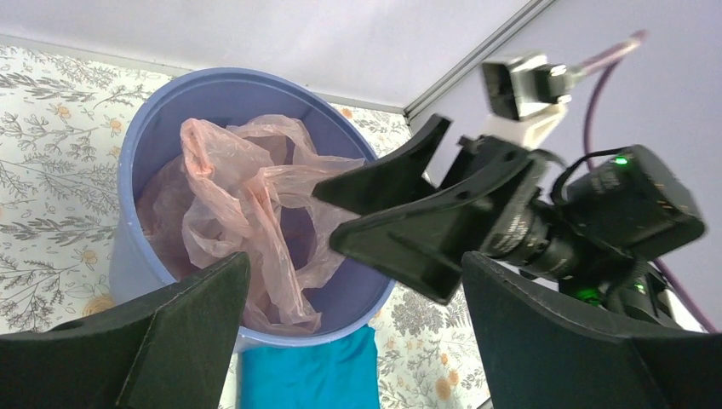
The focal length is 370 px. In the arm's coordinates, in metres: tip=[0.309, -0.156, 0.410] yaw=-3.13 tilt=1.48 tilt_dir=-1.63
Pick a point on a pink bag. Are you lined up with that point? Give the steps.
Pink bag: at (239, 206)
Spot straight below the gripper: (148, 378)
Error right in the image ≈ -0.016 m (as if seen from straight overhead; perspective puts the point's pixel right of the landing spot)
Error up in the image ≈ 0.083 m
Image right, in the arm's axes = (cos(yaw), sin(yaw)) = (cos(-3.13), sin(-3.13)) = (-1.000, -0.012)
Image up, in the arm's axes = (-sin(yaw), cos(yaw)) = (0.012, -1.000)
Move = error right * image right + error up * image up = -0.016 * (-1.000, -0.012) + 0.083 * (0.012, -1.000) = (0.017, -0.083) m
New position = tip + move = (0.309, -0.156) + (0.017, -0.083) = (0.326, -0.239) m
Distance to move = sqrt(0.017^2 + (-0.083)^2) = 0.085 m
Lined up (within 0.02 m)? 0.085 >= 0.02, so no
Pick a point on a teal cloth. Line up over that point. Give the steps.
Teal cloth: at (319, 377)
Spot straight below the gripper: (148, 378)
Error right in the image ≈ 0.213 m
Error up in the image ≈ 0.021 m
Image right, in the arm's axes = (cos(yaw), sin(yaw)) = (cos(-3.13), sin(-3.13)) = (-1.000, -0.012)
Image up, in the arm's axes = (-sin(yaw), cos(yaw)) = (0.012, -1.000)
Move = error right * image right + error up * image up = 0.213 * (-1.000, -0.012) + 0.021 * (0.012, -1.000) = (-0.213, -0.024) m
New position = tip + move = (0.309, -0.156) + (-0.213, -0.024) = (0.096, -0.180) m
Distance to move = sqrt((-0.213)^2 + (-0.024)^2) = 0.214 m
Lined up before the move (within 0.02 m)? 0.214 >= 0.02, so no
